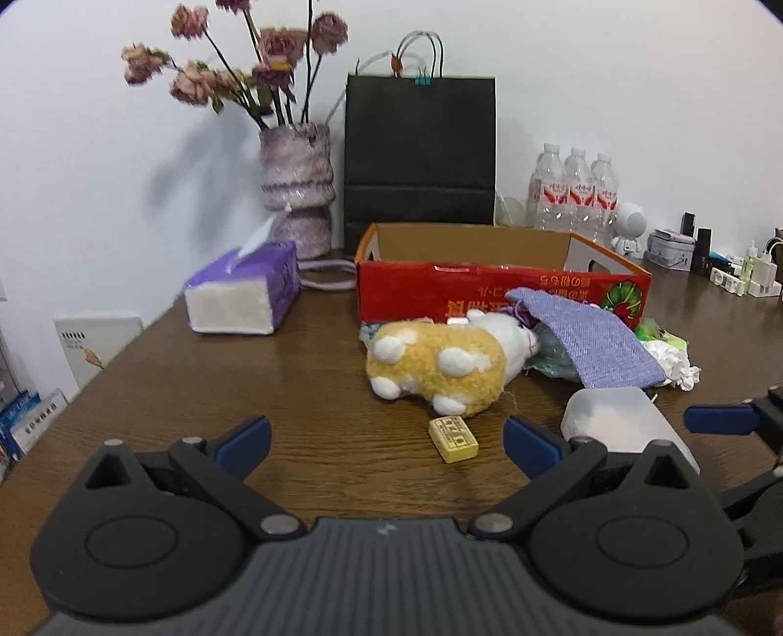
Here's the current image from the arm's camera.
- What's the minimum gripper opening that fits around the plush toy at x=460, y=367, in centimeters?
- 6.3 centimeters.
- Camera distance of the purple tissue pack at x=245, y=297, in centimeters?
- 35.3 centimeters.
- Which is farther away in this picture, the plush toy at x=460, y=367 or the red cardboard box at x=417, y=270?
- The red cardboard box.
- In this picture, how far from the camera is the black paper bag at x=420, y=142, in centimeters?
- 55.6 centimeters.
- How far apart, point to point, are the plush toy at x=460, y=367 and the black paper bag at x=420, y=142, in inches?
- 18.6 inches.
